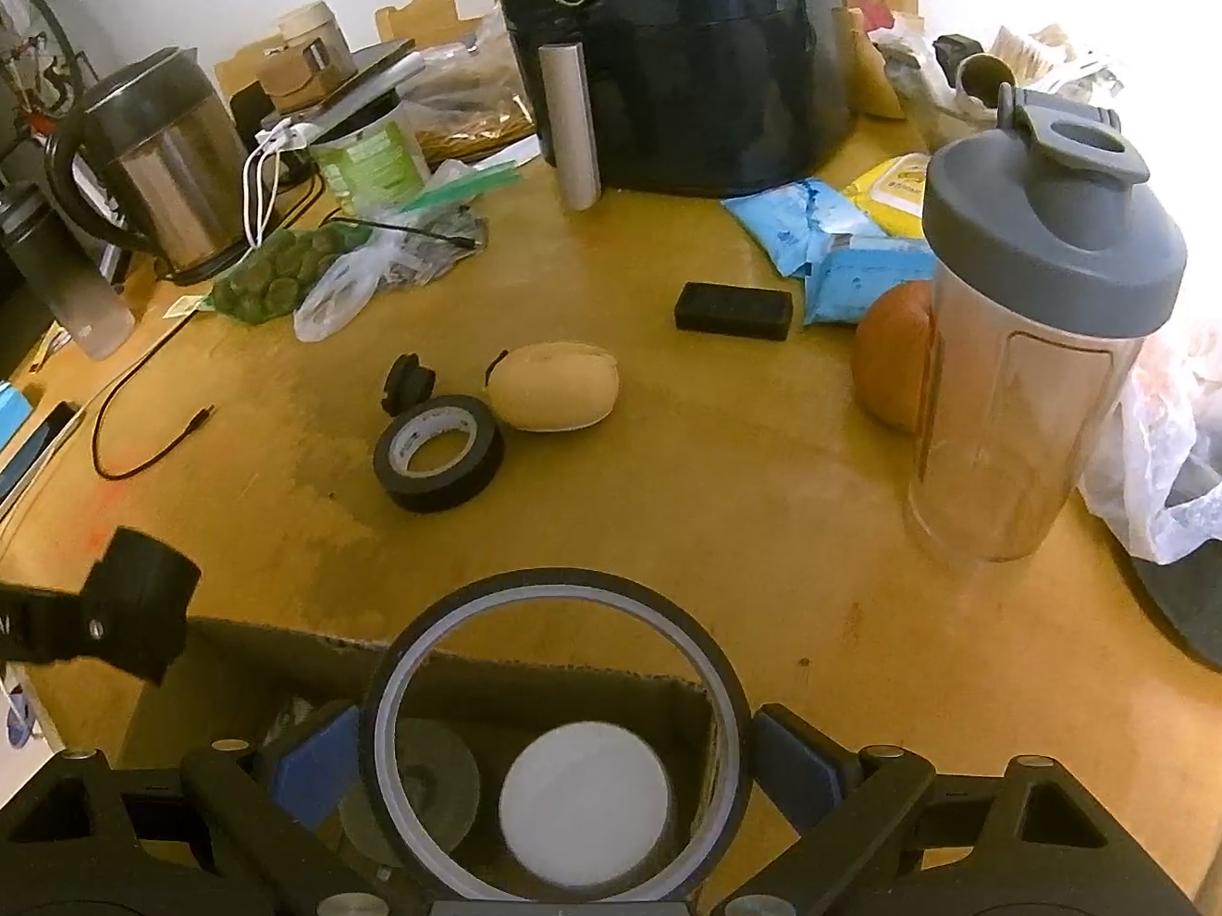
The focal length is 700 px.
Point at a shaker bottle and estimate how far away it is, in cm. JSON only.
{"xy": [25, 223], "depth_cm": 48.9}
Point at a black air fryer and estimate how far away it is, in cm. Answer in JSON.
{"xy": [704, 18], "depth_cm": 36.2}
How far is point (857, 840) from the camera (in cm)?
6.7
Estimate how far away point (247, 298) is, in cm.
53.6
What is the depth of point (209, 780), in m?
0.077
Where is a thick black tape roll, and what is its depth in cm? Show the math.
Location: (447, 486)
Edge pixels: (381, 482), (497, 424)
Apparent span = sqrt((497 - 381)^2 + (482 - 424)^2) = 130 px
Real span: about 7.1 cm
Depth = focal length * real span / apparent span = 700 * 7.1 / 130 = 38.2 cm
